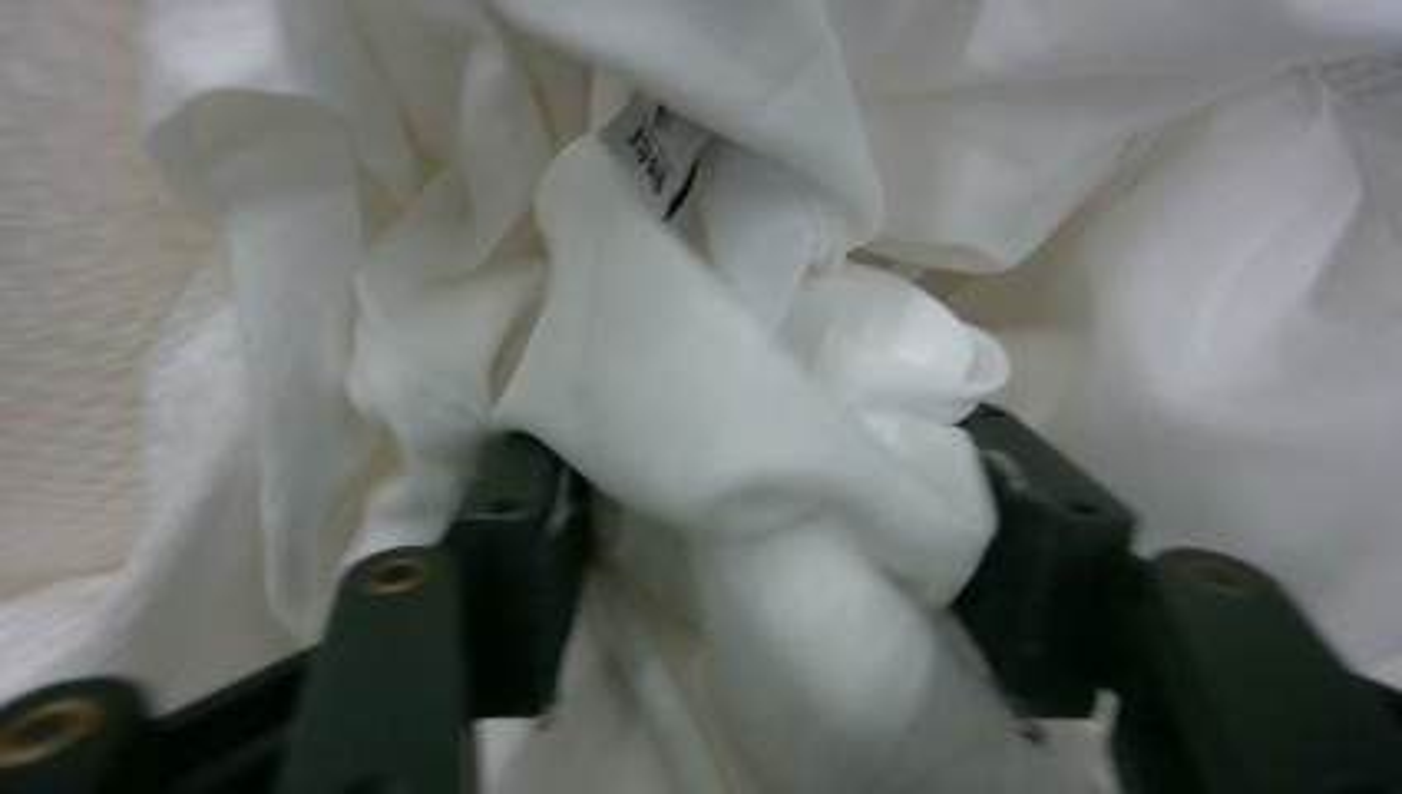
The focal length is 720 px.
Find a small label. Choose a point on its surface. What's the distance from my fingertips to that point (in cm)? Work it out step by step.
Where the fingertips would meet: pixel (762, 445), depth ≈ 11.4 cm
Small label: pixel (656, 140), depth ≈ 8.4 cm
Ahead = object depth − fingertip depth = 8.4 − 11.4 = -3.0 cm
Right of the fingertips ≈ -1.5 cm
Down from the fingertips ≈ -3.8 cm
Distance = √(ahead² + right² + down²) = √((-3.0)² + (-1.5)² + (-3.8)²) = 5.1 cm
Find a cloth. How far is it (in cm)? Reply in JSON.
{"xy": [451, 292], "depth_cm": 9.4}
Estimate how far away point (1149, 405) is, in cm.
9.8
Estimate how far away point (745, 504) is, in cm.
7.5
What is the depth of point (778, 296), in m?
0.086
